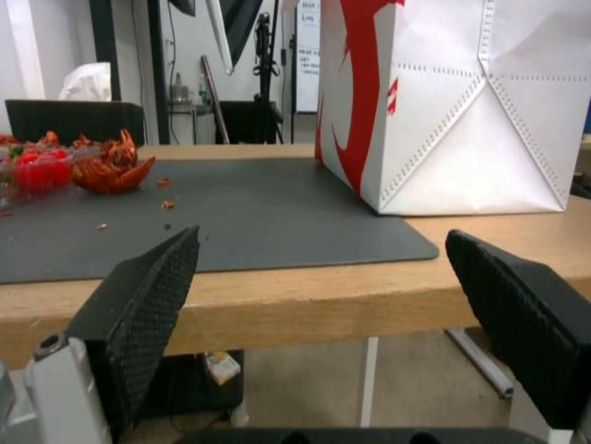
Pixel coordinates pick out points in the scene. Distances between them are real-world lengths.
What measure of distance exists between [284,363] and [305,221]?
1203 millimetres

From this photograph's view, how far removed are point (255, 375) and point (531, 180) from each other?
3.982 feet

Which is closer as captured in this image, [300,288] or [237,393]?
[300,288]

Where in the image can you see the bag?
(468, 111)

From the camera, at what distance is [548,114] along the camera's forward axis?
9.51 inches

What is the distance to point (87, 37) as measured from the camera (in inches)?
33.08

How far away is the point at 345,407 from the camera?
117.3cm

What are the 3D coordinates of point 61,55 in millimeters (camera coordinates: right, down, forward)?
(-597, -324, 752)

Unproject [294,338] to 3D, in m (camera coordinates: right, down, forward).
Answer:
(-0.001, 0.042, 0.149)

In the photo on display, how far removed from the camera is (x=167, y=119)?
4.605 feet

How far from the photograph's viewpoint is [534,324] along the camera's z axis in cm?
7.7

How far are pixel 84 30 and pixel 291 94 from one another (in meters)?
1.84

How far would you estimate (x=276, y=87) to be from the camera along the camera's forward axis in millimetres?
2543

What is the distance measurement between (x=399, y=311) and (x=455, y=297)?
1.28 inches

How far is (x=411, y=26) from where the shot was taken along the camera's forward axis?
0.728 ft

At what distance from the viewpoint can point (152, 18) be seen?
4.002 ft

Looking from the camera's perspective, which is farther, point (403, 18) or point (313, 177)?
point (313, 177)
